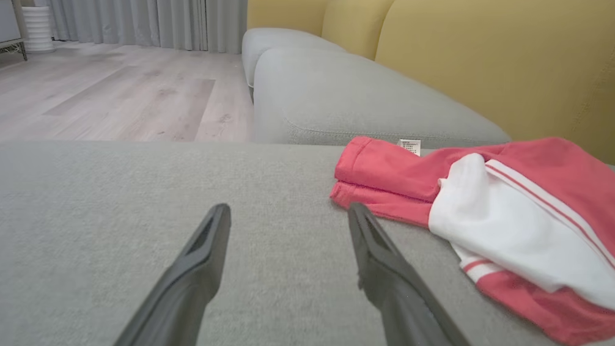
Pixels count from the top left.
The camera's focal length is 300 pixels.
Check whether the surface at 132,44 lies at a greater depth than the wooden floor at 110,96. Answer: yes
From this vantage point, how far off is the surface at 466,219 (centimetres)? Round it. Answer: Estimated at 23 centimetres.
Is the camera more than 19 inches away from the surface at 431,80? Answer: yes
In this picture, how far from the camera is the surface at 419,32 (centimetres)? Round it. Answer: About 123 centimetres from the camera.
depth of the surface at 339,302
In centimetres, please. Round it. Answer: About 18 centimetres from the camera.
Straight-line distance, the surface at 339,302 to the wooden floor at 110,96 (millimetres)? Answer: About 1889 millimetres, straight-line.
